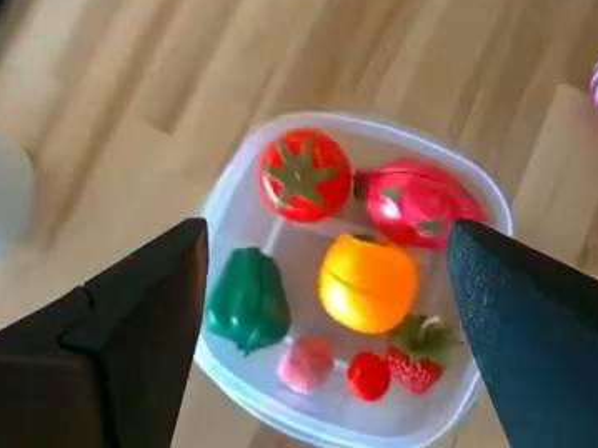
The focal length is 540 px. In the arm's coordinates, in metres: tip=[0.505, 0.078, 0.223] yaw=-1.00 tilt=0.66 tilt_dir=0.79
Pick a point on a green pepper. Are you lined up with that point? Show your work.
Green pepper: at (249, 298)
Going straight down, the gripper lands at: (370, 287)
Offset right in the picture ≈ -0.064 m
Offset up in the picture ≈ -0.004 m
Picture right, in the arm's axes = (cos(yaw), sin(yaw)) = (cos(-1.00), sin(-1.00)) = (0.540, -0.841)
Picture up, in the arm's axes = (-sin(yaw), cos(yaw)) = (0.841, 0.540)
Move = offset right × picture right + offset up × picture up = -0.064 × (0.540, -0.841) + (-0.004) × (0.841, 0.540) = (-0.038, 0.052) m
New position = tip + move = (0.505, 0.078) + (-0.038, 0.052) = (0.467, 0.130) m
Length of the move = √((-0.038)² + 0.052²) = 0.064 m
Lined up (within 0.02 m)? 0.064 ≥ 0.02, so no
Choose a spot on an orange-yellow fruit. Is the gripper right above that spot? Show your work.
Orange-yellow fruit: at (368, 275)
Going straight down, the gripper lands at: (370, 287)
Offset right in the picture ≈ -0.001 m
Offset up in the picture ≈ 0.006 m
Picture right, in the arm's axes = (cos(yaw), sin(yaw)) = (cos(-1.00), sin(-1.00)) = (0.540, -0.841)
Picture up, in the arm's axes = (-sin(yaw), cos(yaw)) = (0.841, 0.540)
Move = offset right × picture right + offset up × picture up = -0.001 × (0.540, -0.841) + 0.006 × (0.841, 0.540) = (0.005, 0.004) m
New position = tip + move = (0.505, 0.078) + (0.005, 0.004) = (0.510, 0.082) m
Length of the move = √(0.005² + 0.004²) = 0.006 m
Lined up (within 0.02 m)? 0.006 < 0.02, so yes
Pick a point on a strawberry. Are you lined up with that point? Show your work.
Strawberry: at (418, 355)
Going straight down, the gripper lands at: (370, 287)
Offset right in the picture ≈ 0.023 m
Offset up in the picture ≈ -0.033 m
Picture right, in the arm's axes = (cos(yaw), sin(yaw)) = (cos(-1.00), sin(-1.00)) = (0.540, -0.841)
Picture up, in the arm's axes = (-sin(yaw), cos(yaw)) = (0.841, 0.540)
Move = offset right × picture right + offset up × picture up = 0.023 × (0.540, -0.841) + (-0.033) × (0.841, 0.540) = (-0.015, -0.037) m
New position = tip + move = (0.505, 0.078) + (-0.015, -0.037) = (0.490, 0.041) m
Length of the move = √((-0.015)² + (-0.037)²) = 0.040 m
Lined up (within 0.02 m)? 0.040 ≥ 0.02, so no
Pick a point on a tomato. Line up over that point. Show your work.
Tomato: at (303, 170)
Going straight down, the gripper lands at: (370, 287)
Offset right in the picture ≈ -0.032 m
Offset up in the picture ≈ 0.062 m
Picture right, in the arm's axes = (cos(yaw), sin(yaw)) = (cos(-1.00), sin(-1.00)) = (0.540, -0.841)
Picture up, in the arm's axes = (-sin(yaw), cos(yaw)) = (0.841, 0.540)
Move = offset right × picture right + offset up × picture up = -0.032 × (0.540, -0.841) + 0.062 × (0.841, 0.540) = (0.035, 0.060) m
New position = tip + move = (0.505, 0.078) + (0.035, 0.060) = (0.540, 0.138) m
Length of the move = √(0.035² + 0.060²) = 0.069 m
Lined up to begin with (within 0.02 m)? 0.069 ≥ 0.02, so no
